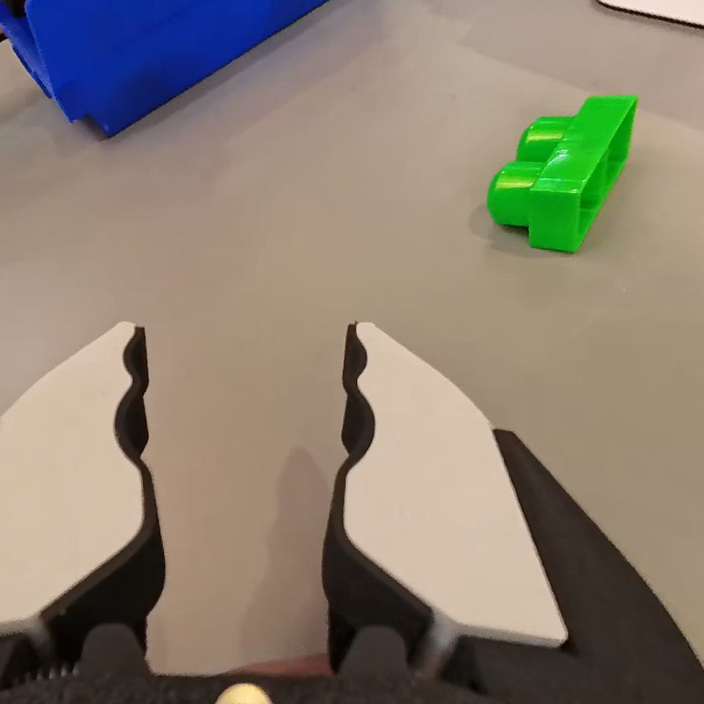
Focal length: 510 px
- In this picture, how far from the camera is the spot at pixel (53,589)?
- 2.2 inches
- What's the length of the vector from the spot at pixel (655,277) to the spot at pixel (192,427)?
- 7.9 inches
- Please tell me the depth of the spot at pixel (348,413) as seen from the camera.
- 4.2 inches
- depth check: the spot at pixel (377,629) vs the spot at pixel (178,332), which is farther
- the spot at pixel (178,332)
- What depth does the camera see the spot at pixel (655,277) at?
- 9.2 inches
